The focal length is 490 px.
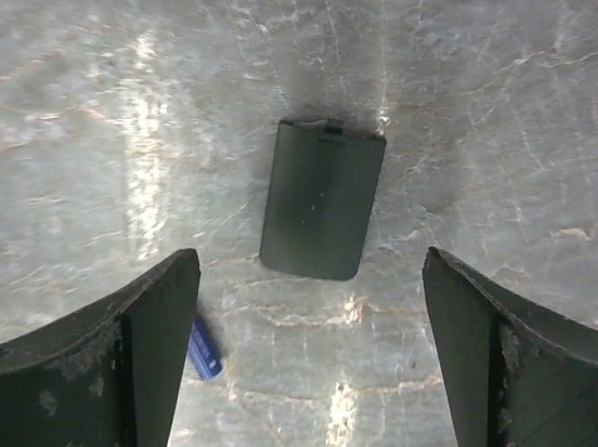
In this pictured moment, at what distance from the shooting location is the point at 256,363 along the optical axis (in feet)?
0.689

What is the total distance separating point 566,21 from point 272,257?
0.426 feet

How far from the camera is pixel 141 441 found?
0.342 ft

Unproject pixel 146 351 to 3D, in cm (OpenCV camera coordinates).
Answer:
(-3.2, 2.7, 10.7)

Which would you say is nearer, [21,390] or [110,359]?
[21,390]

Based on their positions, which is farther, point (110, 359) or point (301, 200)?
point (301, 200)

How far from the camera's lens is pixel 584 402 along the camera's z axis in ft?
0.206

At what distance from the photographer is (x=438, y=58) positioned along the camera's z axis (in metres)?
0.161

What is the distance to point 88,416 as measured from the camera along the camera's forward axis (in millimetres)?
80

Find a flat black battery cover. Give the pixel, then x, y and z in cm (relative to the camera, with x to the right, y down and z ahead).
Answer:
[322, 193], at (0.9, -1.1, 17.5)

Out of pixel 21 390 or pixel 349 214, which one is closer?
pixel 21 390

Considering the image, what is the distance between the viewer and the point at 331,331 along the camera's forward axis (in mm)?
203

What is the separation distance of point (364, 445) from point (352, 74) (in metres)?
0.162

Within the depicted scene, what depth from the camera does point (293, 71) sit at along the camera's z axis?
0.165 m

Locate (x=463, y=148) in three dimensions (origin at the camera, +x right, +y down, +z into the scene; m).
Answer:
(0.059, -0.027, 0.172)

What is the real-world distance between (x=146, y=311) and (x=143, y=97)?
0.305ft

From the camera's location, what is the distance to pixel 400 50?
0.528 feet

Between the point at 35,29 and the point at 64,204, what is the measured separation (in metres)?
0.063
